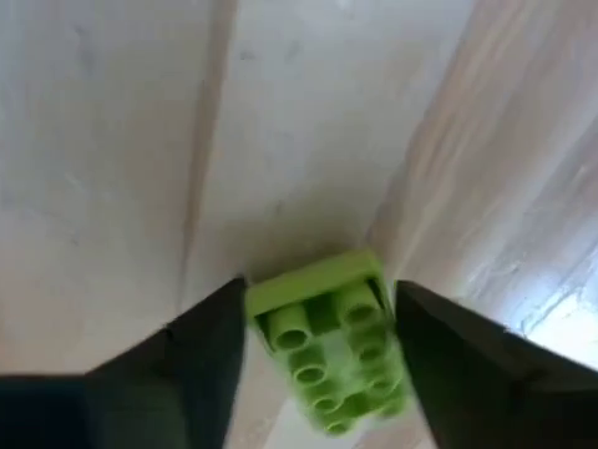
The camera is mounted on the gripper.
**Question:** How much is the width of the green studded plastic brick?
[a] 6.3 cm
[b] 1.3 cm
[c] 0.6 cm
[d] 2.9 cm
**Answer:** [d]

